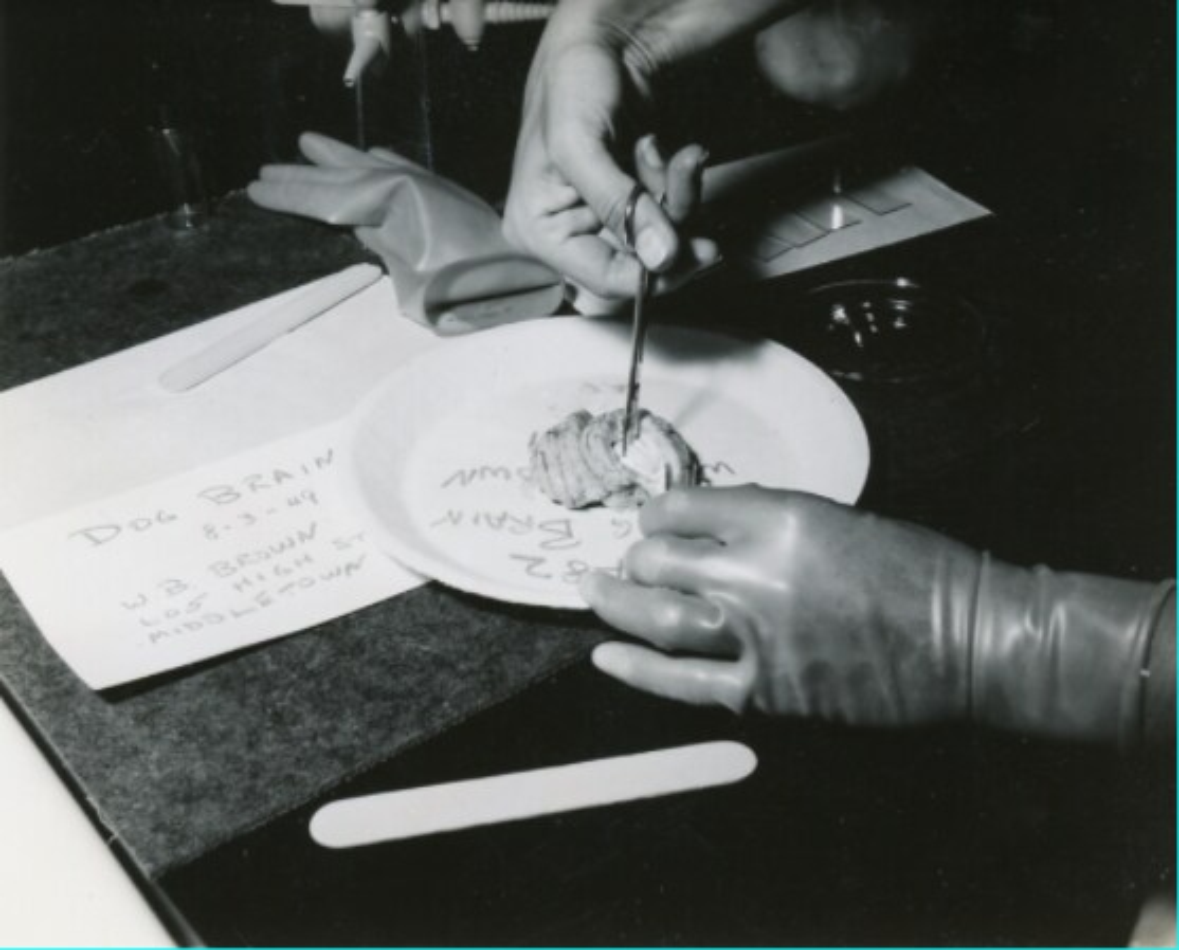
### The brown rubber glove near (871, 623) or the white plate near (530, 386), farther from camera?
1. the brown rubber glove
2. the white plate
2.

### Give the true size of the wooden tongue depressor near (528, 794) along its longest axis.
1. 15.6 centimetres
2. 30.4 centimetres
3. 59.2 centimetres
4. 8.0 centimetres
1.

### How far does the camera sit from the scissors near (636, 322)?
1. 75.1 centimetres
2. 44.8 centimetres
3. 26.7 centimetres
1.

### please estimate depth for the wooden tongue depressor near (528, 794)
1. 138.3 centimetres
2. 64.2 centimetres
2.

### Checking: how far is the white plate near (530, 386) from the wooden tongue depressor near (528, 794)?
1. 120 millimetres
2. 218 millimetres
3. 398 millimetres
2.

